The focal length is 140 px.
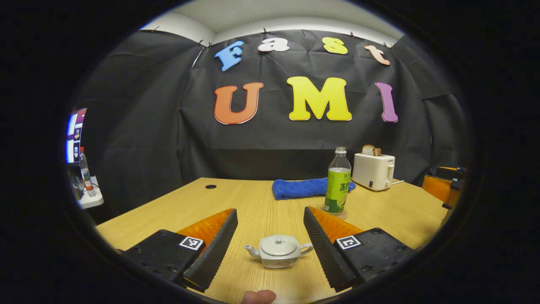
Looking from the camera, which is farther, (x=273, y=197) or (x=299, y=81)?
(x=299, y=81)

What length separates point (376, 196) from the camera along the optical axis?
372 mm

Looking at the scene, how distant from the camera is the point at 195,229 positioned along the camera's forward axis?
0.085 meters

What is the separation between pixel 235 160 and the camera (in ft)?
2.312

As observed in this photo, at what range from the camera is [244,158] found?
69.4 centimetres

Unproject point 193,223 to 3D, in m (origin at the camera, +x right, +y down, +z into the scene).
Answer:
(-0.194, 0.197, 0.259)

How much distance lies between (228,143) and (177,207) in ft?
1.537

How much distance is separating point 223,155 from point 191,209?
427 millimetres

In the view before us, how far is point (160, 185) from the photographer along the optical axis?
584 millimetres

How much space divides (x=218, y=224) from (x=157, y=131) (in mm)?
806

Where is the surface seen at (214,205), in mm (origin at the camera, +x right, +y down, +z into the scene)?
(-177, 186, 381)

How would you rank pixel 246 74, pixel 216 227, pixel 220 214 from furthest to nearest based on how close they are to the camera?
pixel 246 74 > pixel 220 214 > pixel 216 227

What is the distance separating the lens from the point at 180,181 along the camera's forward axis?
0.715 m

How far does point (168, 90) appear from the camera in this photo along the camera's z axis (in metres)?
0.599

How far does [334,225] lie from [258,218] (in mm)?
273

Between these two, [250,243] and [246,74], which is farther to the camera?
[246,74]

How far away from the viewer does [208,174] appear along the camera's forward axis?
0.751 m

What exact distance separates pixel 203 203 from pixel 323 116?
0.679 m

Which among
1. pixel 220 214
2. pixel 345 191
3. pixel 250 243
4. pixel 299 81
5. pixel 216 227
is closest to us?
pixel 216 227

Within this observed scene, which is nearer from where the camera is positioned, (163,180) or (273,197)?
(273,197)

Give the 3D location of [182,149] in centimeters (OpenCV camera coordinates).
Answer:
(-55.2, -3.8, 73.0)

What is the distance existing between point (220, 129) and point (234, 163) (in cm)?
23.6

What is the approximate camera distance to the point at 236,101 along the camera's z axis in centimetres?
71.5
